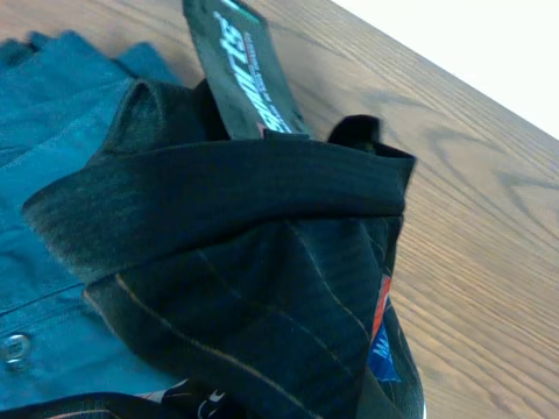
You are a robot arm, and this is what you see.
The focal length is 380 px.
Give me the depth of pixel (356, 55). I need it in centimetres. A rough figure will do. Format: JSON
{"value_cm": 44}

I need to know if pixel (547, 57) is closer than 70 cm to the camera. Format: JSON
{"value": true}

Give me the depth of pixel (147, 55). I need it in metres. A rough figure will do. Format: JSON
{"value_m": 0.29}

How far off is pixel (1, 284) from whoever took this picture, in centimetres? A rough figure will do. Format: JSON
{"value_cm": 23}

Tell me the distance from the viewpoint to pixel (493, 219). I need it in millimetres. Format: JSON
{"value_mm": 428}

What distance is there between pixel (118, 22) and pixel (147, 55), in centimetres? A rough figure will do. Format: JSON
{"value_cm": 13}

